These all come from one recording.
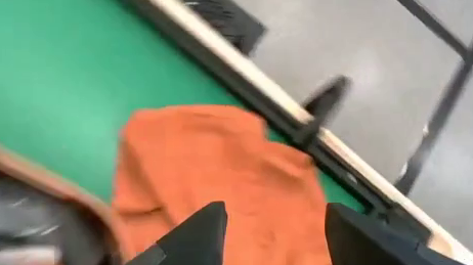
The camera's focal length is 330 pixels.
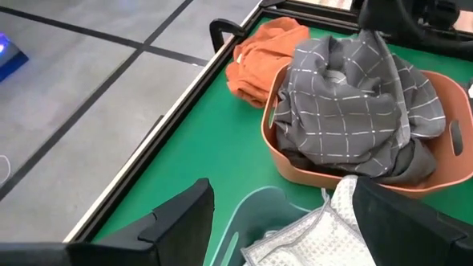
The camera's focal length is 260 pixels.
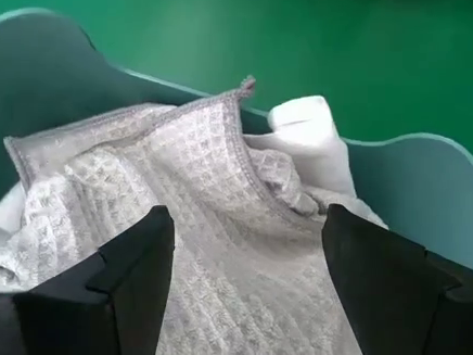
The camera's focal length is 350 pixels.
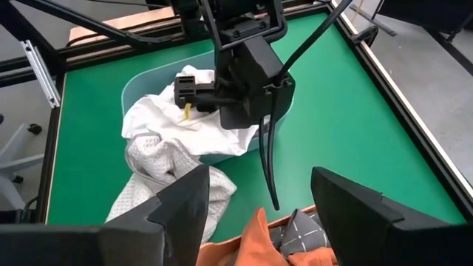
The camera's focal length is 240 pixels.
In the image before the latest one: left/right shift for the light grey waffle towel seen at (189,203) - 23 millimetres left
